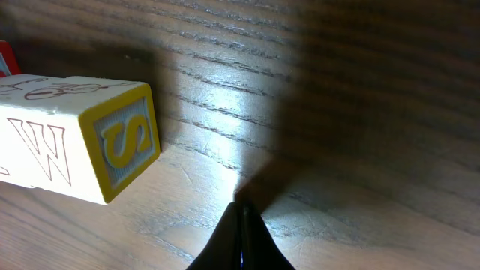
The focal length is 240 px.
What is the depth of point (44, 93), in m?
0.07
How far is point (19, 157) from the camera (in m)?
0.07
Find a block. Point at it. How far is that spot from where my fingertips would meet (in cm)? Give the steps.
Where the fingertips would meet: pixel (237, 223), depth ≈ 9.5 cm
Block: pixel (80, 145), depth ≈ 6.2 cm
Forward = object depth - fingertip depth = 6.2 - 9.5 = -3.3 cm
Right of the fingertips ≈ -4.0 cm
Down from the fingertips ≈ -3.2 cm
Distance = √(forward² + right² + down²) = √((-3.3)² + (-4.0)² + (-3.2)²) = 6.1 cm
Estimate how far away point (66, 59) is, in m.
0.09
